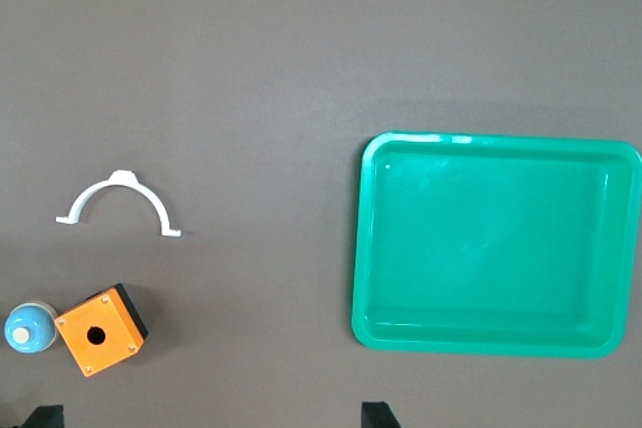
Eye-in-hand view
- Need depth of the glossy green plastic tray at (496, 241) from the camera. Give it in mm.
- About 620 millimeters from the camera.
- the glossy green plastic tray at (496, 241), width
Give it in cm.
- roughly 32.7 centimeters
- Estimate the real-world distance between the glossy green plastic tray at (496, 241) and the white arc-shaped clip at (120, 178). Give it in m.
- My estimate is 0.467 meters.
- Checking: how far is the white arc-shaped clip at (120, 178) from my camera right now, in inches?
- Roughly 23.9 inches from the viewpoint.
